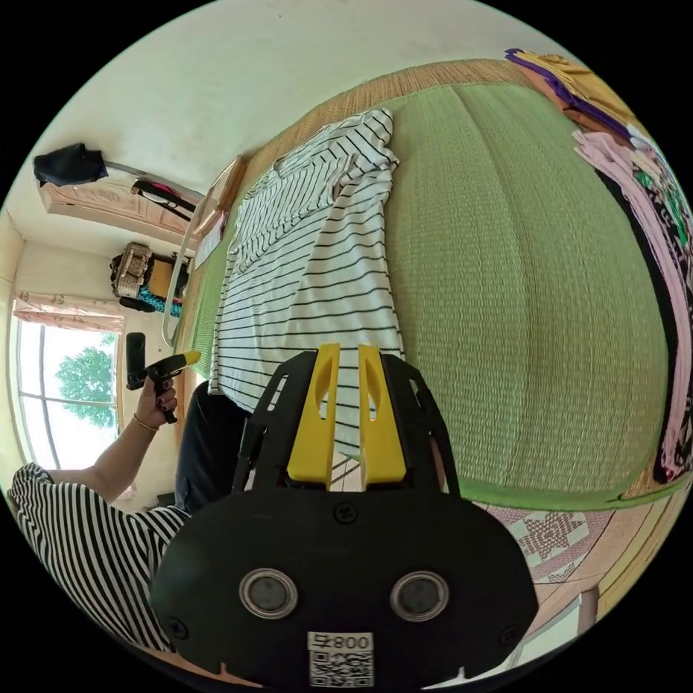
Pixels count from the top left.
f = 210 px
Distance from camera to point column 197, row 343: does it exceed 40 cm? Yes
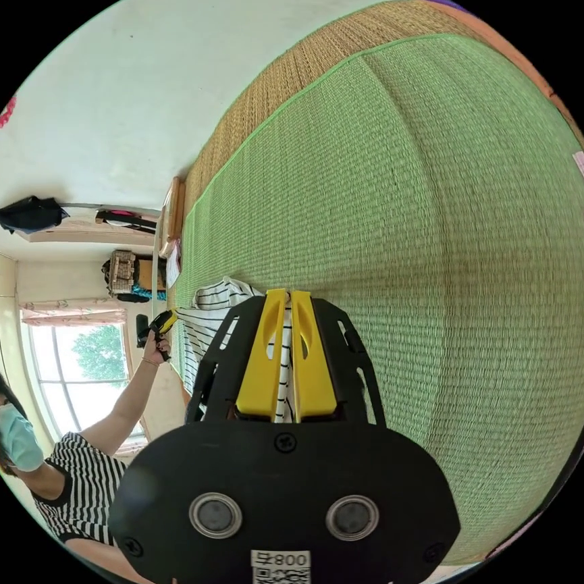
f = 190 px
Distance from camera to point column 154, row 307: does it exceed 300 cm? No
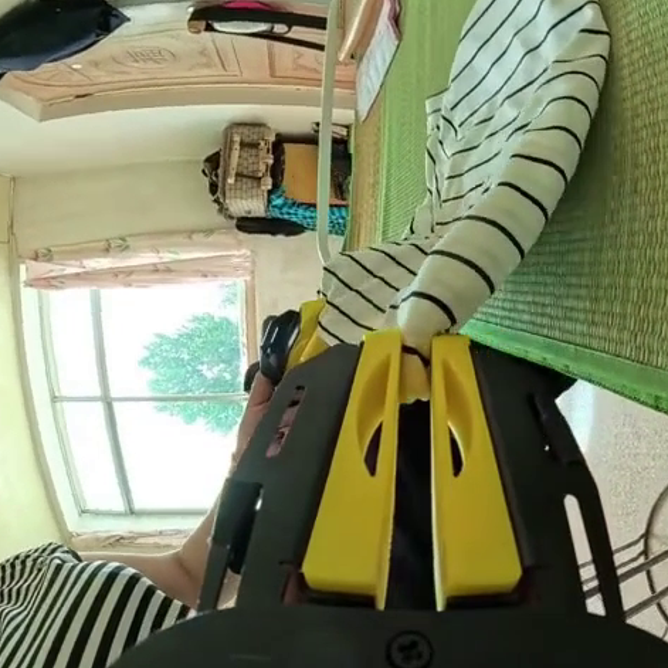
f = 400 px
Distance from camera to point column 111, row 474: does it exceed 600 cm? No
